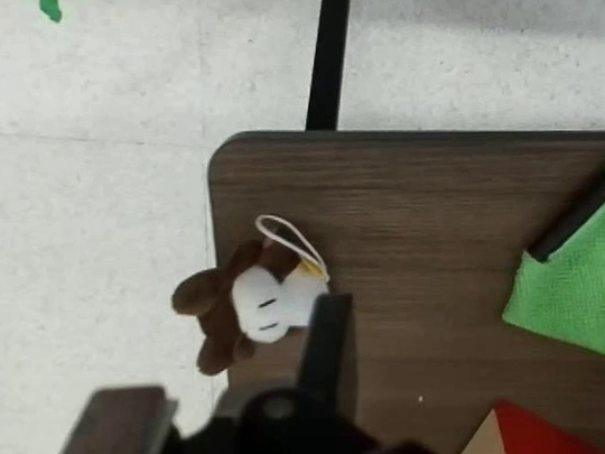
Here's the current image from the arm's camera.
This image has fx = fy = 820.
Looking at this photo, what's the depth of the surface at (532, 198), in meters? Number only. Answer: 0.352
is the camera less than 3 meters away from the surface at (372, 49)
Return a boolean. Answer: true
